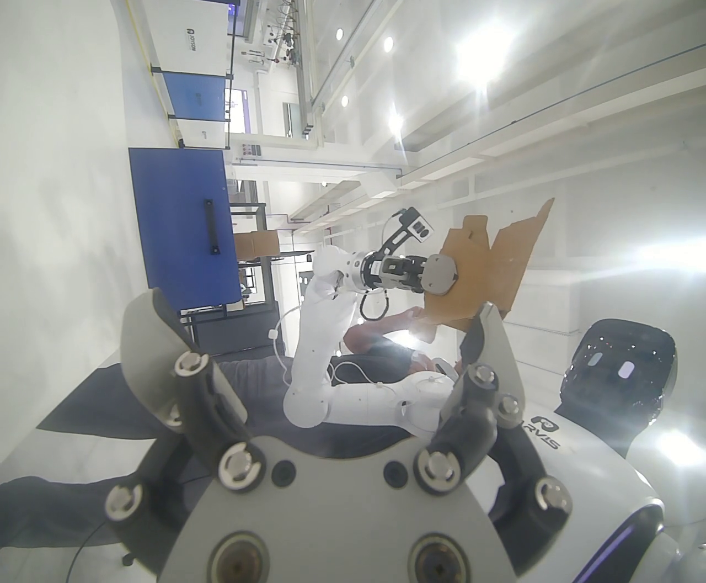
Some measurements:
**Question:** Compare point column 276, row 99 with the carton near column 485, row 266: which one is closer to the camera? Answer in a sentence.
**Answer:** Of point column 276, row 99 and the carton near column 485, row 266, the camera is closer to the carton near column 485, row 266.

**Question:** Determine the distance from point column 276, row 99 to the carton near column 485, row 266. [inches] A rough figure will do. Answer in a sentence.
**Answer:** Going straight from point column 276, row 99 to the carton near column 485, row 266 covers 302 in.

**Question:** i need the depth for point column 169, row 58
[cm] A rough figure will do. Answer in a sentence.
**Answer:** From the lens, point column 169, row 58 is about 329 cm away.

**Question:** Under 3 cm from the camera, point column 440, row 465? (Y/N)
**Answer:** N

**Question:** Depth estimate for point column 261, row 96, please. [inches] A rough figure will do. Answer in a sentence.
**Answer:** The camera sees point column 261, row 96 at a depth of 239 in.

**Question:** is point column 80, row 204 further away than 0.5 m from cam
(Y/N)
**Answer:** N

